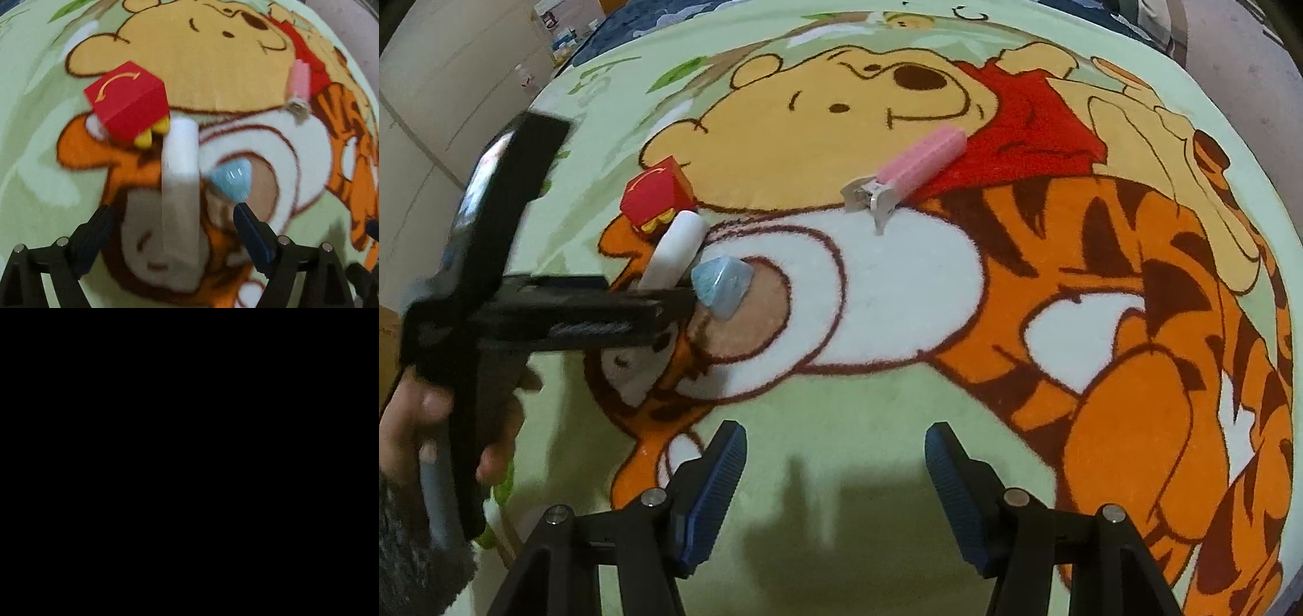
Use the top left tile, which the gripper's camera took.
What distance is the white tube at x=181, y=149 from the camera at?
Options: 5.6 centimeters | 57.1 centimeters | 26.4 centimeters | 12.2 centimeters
12.2 centimeters
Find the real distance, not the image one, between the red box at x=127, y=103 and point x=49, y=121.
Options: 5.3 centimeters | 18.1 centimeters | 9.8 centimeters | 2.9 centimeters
9.8 centimeters
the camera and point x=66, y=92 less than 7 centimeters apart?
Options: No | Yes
No
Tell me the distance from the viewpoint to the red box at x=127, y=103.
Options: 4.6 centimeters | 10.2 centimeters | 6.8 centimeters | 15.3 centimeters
10.2 centimeters
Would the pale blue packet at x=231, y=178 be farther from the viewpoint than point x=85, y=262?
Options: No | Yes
Yes
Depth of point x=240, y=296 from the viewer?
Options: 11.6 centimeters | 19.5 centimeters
11.6 centimeters
